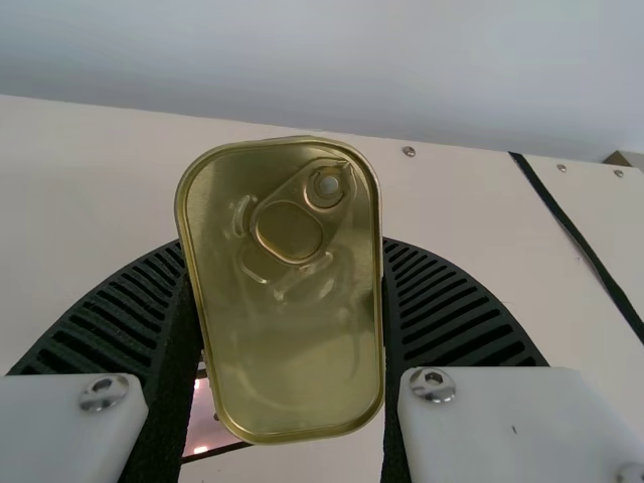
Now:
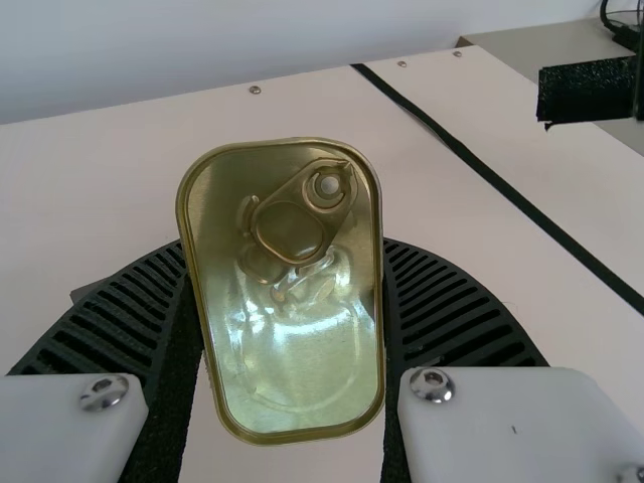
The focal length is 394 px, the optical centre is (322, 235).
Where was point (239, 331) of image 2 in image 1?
moved
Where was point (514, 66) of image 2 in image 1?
out of view
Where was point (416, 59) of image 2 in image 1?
[576, 167]
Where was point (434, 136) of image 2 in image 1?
[590, 270]
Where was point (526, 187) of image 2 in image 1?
out of view
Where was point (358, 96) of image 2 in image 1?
[513, 192]
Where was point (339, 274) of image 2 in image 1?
moved
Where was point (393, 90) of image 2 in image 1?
[550, 196]
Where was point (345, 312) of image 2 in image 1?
moved
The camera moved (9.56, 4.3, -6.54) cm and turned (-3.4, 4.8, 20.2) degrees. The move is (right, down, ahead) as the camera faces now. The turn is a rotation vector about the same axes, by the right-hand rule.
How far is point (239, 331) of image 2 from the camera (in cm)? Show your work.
Same point in image 1: it moved, so can't triangulate
Estimated depth ≈ 11.0 cm
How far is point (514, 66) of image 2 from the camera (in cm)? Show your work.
Same point in image 1: out of view, so can't triangulate
Estimated depth ≈ 69.8 cm
